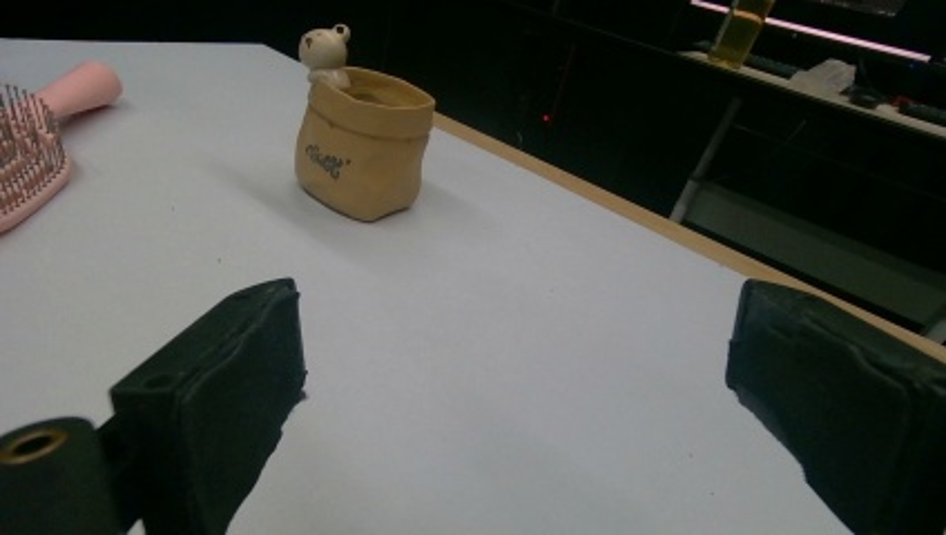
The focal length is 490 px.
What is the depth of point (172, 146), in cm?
33.8
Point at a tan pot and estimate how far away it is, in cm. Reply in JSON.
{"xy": [364, 143], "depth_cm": 28.2}
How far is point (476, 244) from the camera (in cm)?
32.1
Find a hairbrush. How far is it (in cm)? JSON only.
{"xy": [39, 134], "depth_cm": 25.7}
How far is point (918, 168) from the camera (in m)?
1.297
